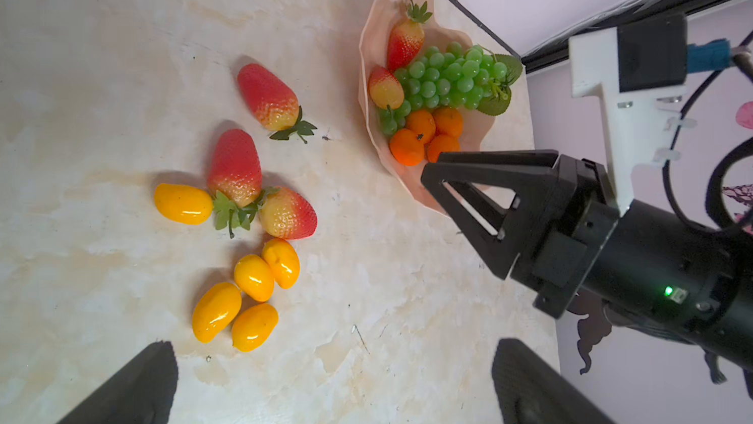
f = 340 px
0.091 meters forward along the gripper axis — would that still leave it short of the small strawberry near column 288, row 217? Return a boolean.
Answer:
True
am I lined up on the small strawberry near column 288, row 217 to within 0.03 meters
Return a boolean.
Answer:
False
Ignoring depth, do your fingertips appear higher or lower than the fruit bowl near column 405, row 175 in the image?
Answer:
Lower
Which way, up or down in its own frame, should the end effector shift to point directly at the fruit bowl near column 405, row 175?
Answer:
Down
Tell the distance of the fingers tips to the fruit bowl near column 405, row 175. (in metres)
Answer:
0.306 meters
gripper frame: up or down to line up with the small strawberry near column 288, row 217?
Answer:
Down
